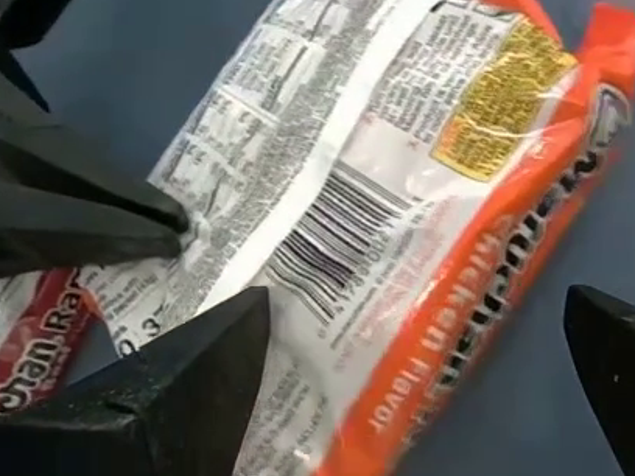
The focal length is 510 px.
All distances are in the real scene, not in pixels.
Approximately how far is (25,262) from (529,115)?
135mm

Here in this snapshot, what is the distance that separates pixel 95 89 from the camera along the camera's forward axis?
22.2 cm

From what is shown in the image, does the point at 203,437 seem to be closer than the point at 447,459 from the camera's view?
Yes

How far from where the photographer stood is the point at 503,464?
0.364ft

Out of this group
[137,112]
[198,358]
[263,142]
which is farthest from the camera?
[137,112]

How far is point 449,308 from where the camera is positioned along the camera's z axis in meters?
0.11

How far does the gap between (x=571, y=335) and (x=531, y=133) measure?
0.04 meters

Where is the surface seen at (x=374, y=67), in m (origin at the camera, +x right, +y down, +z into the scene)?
(0.015, -0.043, 0.127)

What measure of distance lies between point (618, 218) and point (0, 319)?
184 mm

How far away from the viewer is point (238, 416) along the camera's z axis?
92 millimetres

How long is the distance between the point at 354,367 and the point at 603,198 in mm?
70

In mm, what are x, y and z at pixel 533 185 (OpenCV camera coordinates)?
(46, -11, 104)

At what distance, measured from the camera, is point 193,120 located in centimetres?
16.2

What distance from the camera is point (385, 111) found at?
12.3 centimetres

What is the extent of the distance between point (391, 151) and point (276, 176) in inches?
1.32

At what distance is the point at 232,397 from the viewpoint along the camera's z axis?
0.09 metres

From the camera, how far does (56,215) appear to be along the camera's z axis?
143 millimetres

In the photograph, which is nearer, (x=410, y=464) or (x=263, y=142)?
(x=410, y=464)

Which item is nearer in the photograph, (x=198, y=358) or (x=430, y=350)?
(x=198, y=358)

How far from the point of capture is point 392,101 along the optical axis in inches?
4.81

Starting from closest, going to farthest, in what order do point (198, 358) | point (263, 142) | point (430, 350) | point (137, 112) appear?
point (198, 358) < point (430, 350) < point (263, 142) < point (137, 112)

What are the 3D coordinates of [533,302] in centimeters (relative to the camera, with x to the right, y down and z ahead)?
(5.1, 1.5, 11.5)

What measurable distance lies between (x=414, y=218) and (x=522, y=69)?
42 mm
